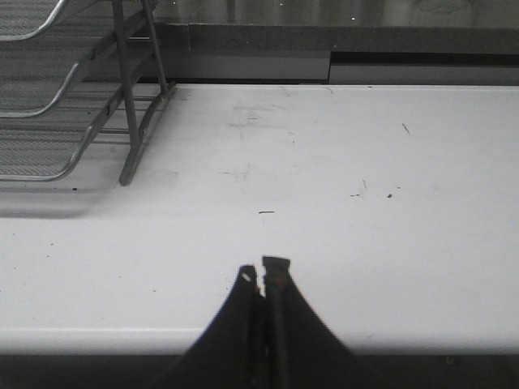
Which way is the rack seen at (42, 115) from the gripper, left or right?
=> Left, I think.
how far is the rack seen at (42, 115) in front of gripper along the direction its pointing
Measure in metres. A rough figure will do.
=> 0.23 m.
